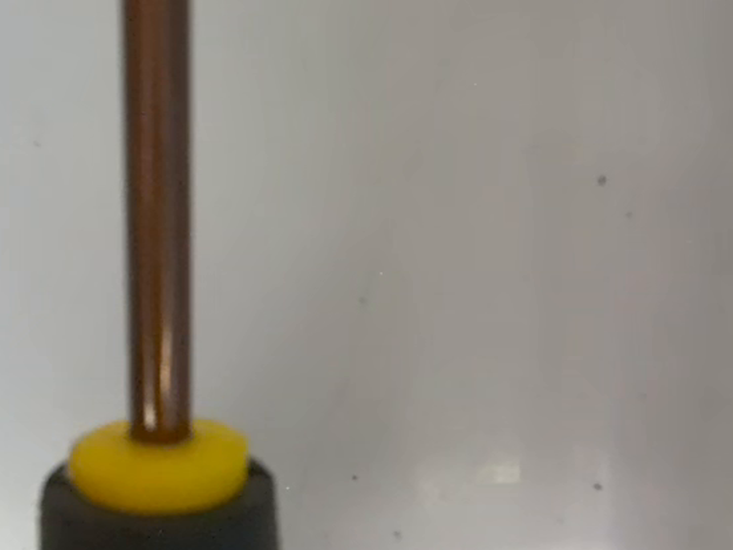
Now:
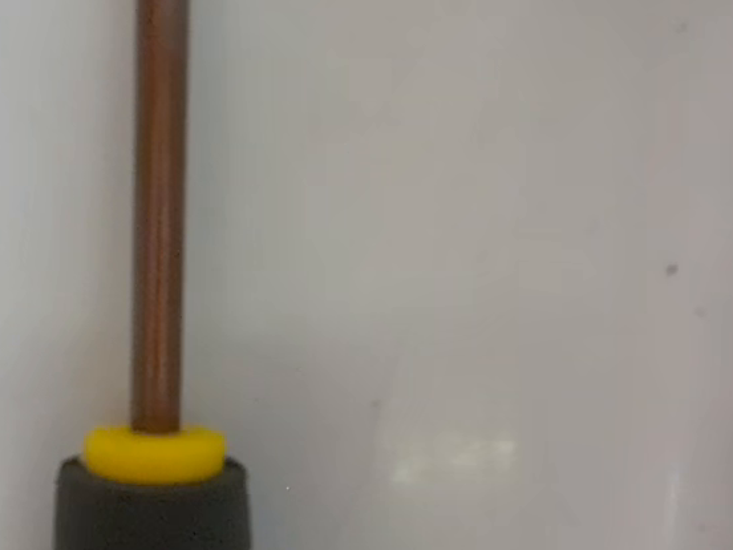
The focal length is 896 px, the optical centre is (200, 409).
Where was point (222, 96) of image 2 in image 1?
[231, 58]
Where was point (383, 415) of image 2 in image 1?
[370, 310]
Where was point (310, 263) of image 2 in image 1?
[306, 188]
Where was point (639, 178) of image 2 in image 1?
[567, 104]
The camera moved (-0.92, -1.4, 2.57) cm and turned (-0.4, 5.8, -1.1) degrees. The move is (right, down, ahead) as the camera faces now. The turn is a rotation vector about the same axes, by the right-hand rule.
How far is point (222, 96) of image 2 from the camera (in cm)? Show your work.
Same point in image 1: (231, 58)
Lens distortion: small, but non-square pixels can throw off triangulation
Depth ≈ 9.1 cm
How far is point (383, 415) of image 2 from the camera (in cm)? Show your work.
Same point in image 1: (370, 310)
Lens distortion: small
Without the rotation = (370, 310) rotated by (0.4, -5.8, 1.1) degrees = (279, 307)
Disparity in y = 307 − 415 = -108 px
Pixels from centre = 307 − 409 = -102 px
Depth = (focal length × move down − pixels from centre × move ahead) ÷ disparity = (896 × (-1.4) − (-102) × 2.57) ÷ (-108) = (-1254.4 − (-262.14)) ÷ (-108) = -992.26 ÷ (-108) = 9.2 cm
